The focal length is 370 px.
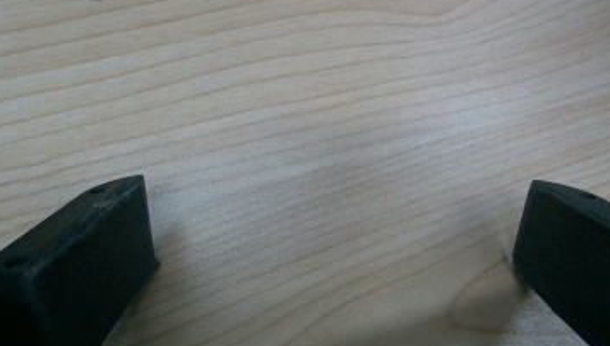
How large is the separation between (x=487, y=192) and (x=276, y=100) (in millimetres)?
69

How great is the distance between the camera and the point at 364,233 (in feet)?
0.33

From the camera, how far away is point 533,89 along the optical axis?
123 millimetres

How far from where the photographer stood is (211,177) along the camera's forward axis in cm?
10.8

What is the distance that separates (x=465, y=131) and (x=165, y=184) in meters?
0.09

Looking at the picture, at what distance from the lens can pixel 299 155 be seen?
0.11m

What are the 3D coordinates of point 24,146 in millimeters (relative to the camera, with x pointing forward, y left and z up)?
(112, 86, 8)

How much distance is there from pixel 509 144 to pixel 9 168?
151 millimetres

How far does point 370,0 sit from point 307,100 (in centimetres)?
5.1

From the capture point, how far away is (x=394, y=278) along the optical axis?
0.10 metres

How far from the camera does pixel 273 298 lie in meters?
0.09

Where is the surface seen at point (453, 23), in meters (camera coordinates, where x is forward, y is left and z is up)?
(0.136, -0.053, 0.054)

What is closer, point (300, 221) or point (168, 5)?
point (300, 221)

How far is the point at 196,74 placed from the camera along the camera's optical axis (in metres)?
0.12

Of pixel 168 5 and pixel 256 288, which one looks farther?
pixel 168 5

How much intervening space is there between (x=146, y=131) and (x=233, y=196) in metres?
0.04

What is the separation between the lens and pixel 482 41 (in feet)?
0.43

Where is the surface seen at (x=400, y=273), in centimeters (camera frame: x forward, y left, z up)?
(9.6, -2.5, -2.6)

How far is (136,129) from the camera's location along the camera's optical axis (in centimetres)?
11.5
